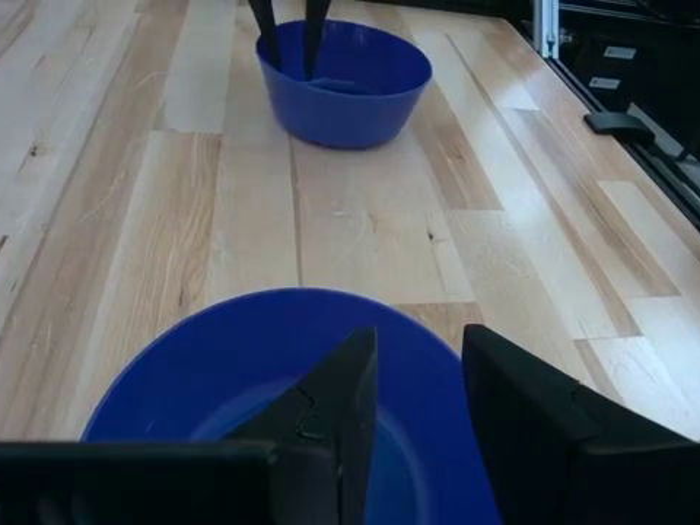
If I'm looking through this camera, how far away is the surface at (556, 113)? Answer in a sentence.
The camera sees the surface at (556, 113) at a depth of 410 millimetres.
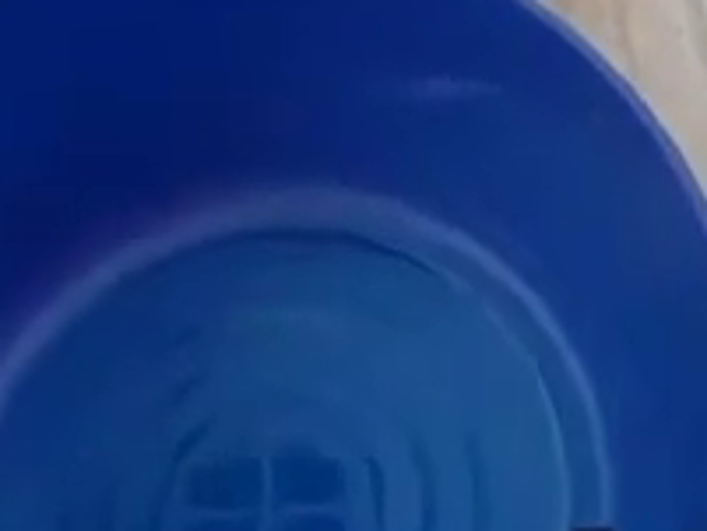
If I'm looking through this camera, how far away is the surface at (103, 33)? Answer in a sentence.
The camera sees the surface at (103, 33) at a depth of 144 millimetres.
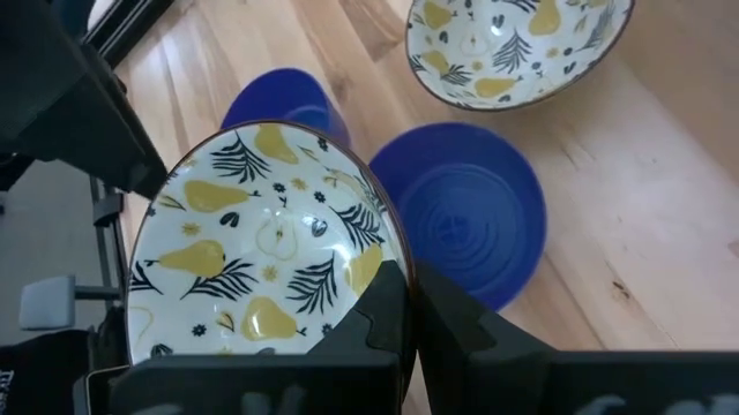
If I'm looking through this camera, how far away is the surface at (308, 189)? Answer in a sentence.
The camera sees the surface at (308, 189) at a depth of 144 millimetres.
